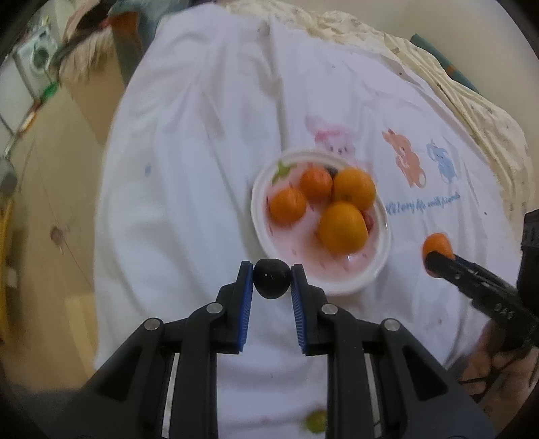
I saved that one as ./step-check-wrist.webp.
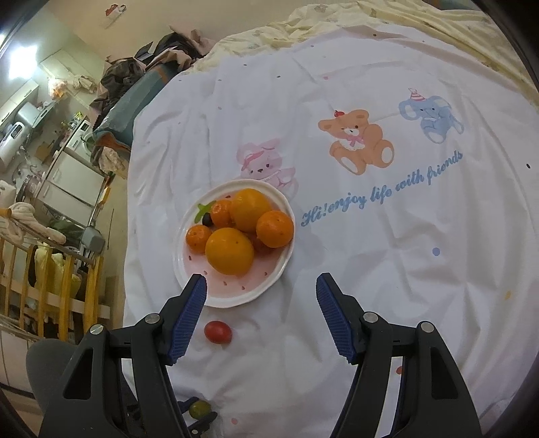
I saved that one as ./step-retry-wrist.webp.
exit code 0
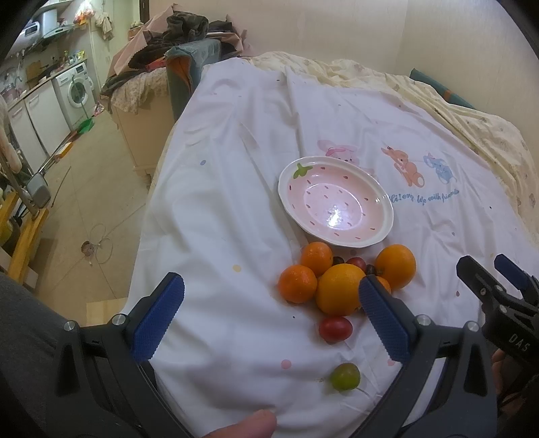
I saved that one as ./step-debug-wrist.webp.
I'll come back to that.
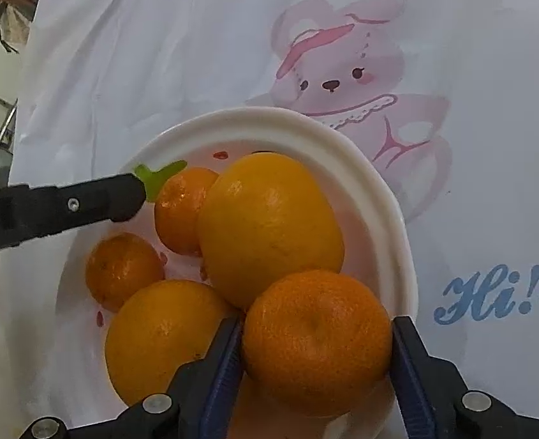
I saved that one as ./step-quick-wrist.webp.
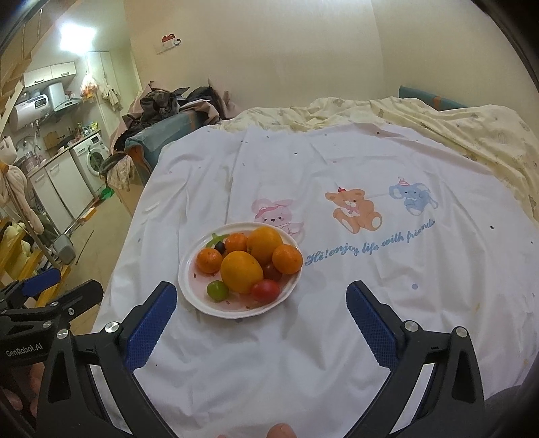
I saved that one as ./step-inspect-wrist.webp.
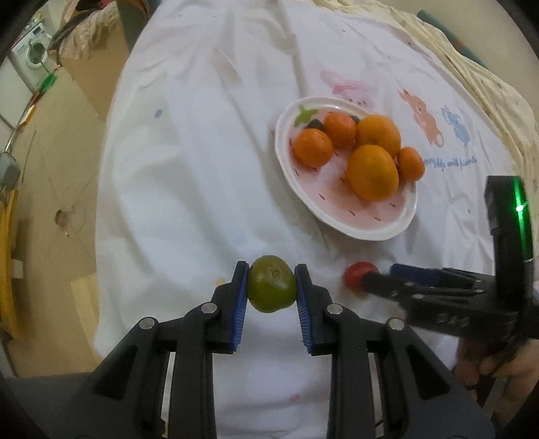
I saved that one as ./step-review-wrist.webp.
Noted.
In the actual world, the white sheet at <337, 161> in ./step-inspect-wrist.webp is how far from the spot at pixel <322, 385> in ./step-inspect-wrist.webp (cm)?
52.4 cm

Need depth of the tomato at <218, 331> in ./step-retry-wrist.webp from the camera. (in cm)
23.7 cm

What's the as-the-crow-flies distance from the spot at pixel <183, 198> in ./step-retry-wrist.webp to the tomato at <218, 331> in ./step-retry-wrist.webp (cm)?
25.3 cm

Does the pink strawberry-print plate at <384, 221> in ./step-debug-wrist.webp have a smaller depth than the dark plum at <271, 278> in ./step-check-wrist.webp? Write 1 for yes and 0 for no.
0

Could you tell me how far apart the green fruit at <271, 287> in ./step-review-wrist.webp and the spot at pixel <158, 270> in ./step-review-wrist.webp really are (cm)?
9.7 cm

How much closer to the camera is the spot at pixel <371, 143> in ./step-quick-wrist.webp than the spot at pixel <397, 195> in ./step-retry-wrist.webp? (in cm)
5.5 cm

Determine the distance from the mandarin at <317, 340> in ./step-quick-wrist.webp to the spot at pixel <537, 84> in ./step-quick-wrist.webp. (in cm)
13.4 cm

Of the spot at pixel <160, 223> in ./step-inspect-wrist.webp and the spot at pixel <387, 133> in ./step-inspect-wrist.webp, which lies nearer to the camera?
the spot at pixel <160, 223> in ./step-inspect-wrist.webp

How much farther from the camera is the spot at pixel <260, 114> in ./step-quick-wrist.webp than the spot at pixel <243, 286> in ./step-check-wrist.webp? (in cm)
9.5 cm

